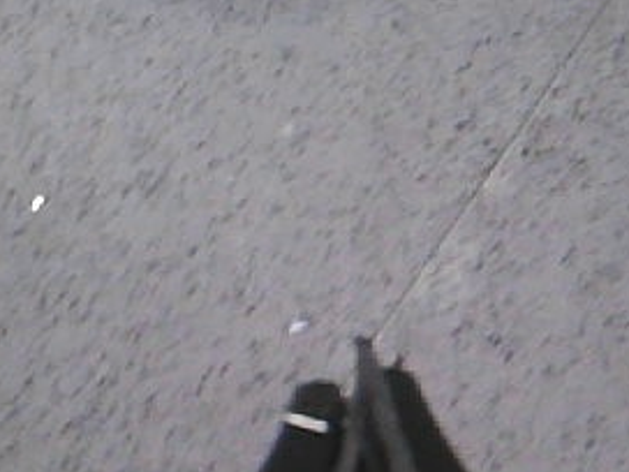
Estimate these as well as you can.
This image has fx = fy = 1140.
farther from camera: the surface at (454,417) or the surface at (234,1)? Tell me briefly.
It would be the surface at (234,1).
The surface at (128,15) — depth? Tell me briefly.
The depth is 0.387 meters.
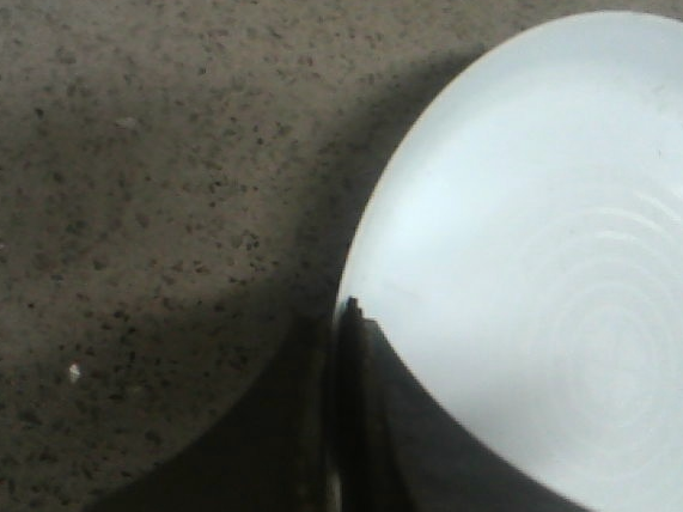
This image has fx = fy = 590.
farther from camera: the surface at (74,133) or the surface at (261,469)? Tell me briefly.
It would be the surface at (74,133).
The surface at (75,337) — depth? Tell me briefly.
The depth is 0.135 meters.
